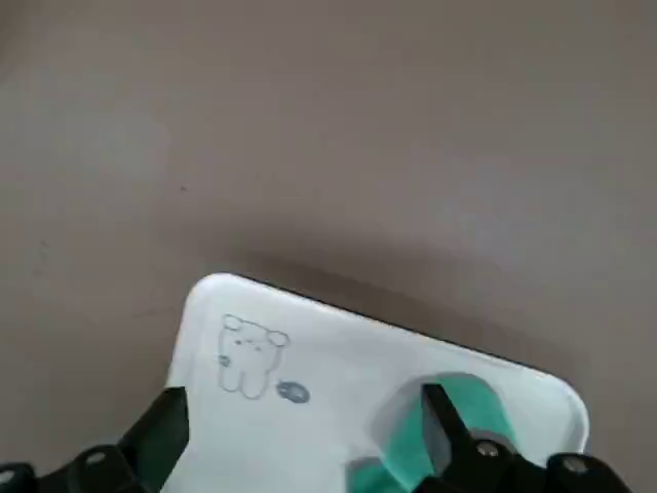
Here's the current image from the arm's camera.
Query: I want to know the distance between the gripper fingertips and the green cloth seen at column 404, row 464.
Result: 155 mm in a straight line.
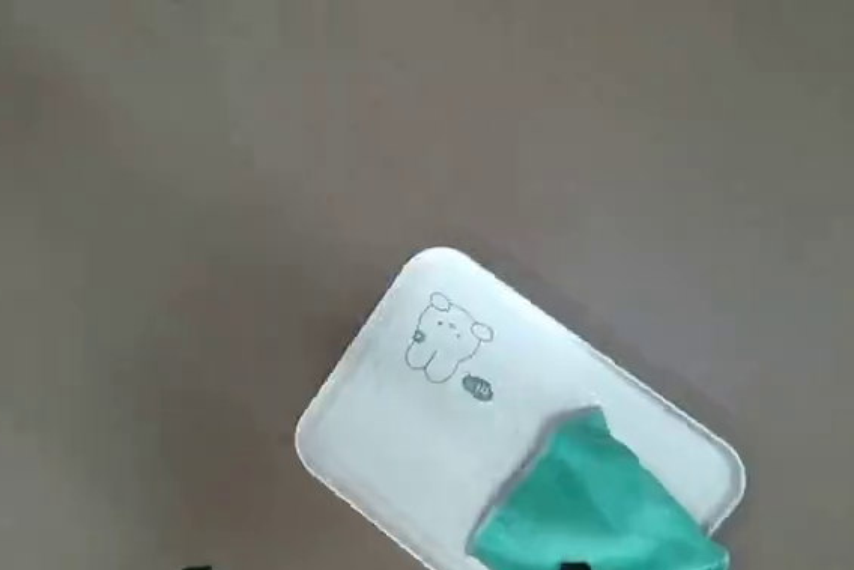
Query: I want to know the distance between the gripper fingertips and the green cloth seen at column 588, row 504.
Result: 293 mm in a straight line.
